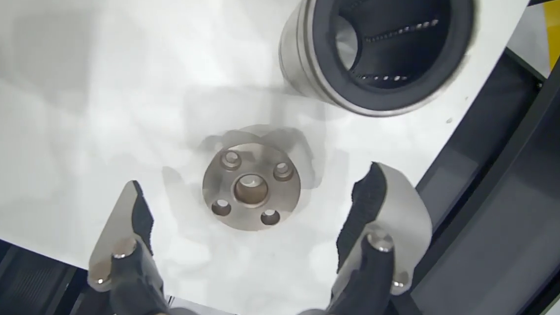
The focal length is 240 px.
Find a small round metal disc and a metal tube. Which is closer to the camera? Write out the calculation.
Small round metal disc: pixel (252, 190), depth ≈ 12.9 cm
Metal tube: pixel (382, 18), depth ≈ 9.2 cm
Compare the depths: 9.2 < 12.9
Closer to the camera: metal tube
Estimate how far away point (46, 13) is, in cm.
12.1
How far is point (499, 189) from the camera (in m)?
0.36
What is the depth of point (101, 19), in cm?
12.3
